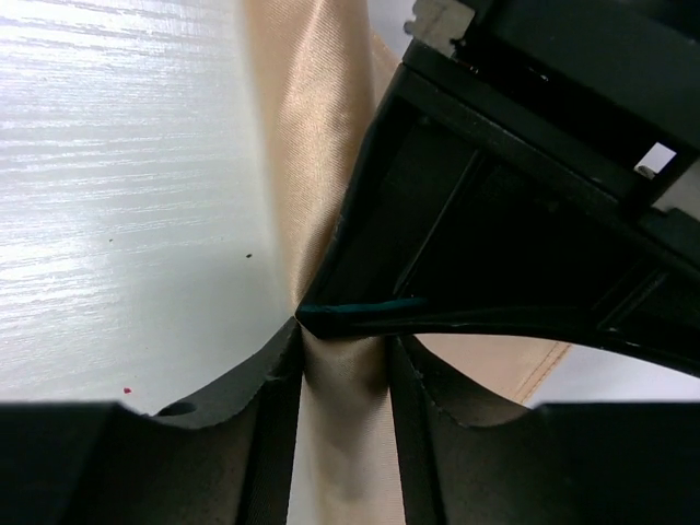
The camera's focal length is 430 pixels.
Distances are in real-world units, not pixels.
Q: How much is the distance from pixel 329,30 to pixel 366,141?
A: 4.3 centimeters
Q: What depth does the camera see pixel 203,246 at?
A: 13.4 centimeters
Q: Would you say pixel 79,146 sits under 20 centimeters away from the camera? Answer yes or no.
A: Yes
